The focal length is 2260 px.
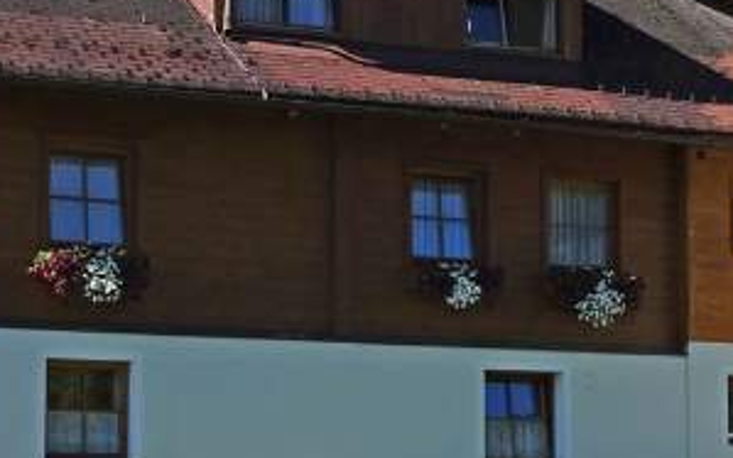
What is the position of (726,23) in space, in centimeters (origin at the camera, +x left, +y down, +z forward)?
(-504, -289, 3204)

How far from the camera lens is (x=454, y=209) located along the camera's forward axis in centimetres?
2763

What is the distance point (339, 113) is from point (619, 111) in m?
3.64

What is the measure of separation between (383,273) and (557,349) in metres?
2.50

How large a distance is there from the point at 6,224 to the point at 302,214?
3.66 metres

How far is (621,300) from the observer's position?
1099 inches

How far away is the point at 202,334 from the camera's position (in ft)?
84.1

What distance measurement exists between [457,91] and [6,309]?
619cm

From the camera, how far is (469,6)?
2888 cm

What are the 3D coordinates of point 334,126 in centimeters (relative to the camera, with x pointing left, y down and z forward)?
(38, -121, 2673)

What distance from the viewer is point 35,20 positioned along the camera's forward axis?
25.3 m

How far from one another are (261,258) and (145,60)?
2669 mm

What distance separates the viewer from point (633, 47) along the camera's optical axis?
3019 cm

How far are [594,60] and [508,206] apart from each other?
289 cm

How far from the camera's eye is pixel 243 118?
86.0 ft

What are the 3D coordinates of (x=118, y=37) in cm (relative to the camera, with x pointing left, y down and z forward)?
(282, -218, 2569)

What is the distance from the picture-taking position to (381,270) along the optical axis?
26.8 m

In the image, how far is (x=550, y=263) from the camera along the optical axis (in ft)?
91.9
